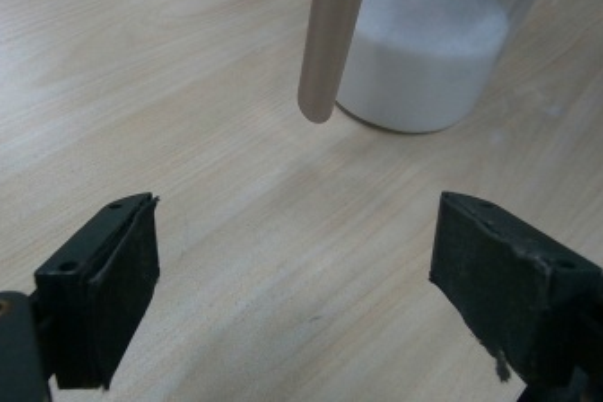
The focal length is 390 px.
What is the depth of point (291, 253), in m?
0.151
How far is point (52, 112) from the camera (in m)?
0.194
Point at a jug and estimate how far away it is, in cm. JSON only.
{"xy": [420, 45], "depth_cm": 15.4}
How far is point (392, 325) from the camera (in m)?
0.135
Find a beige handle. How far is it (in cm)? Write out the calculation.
Location: (322, 69)
Edge pixels: (307, 37), (347, 48)
Span in pixels = √((347 - 307)² + (48 - 37)²) = 41 px
Physical span ≈ 1.5 cm
Depth = focal length × physical span / span in pixels = 390 × 1.5 / 41 = 14.3 cm
